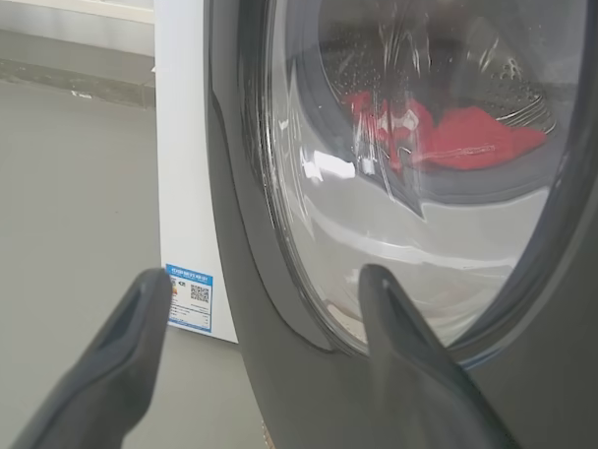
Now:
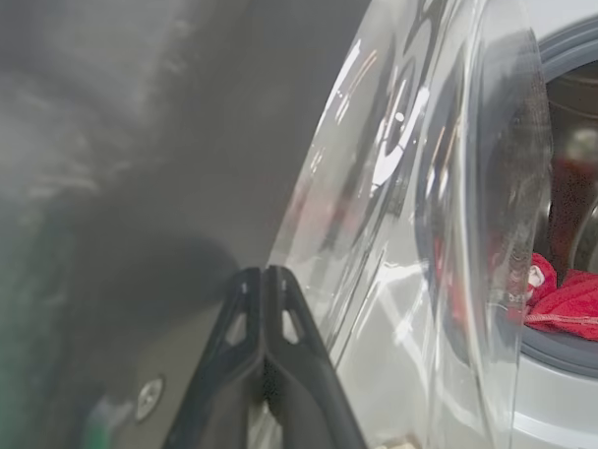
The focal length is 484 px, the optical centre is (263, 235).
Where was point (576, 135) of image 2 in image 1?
out of view
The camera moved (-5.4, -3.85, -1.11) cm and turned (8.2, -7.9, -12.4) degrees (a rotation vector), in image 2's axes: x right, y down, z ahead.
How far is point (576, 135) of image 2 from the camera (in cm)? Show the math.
Match in image 1: out of view, so can't triangulate
Estimated depth ≈ 69.8 cm
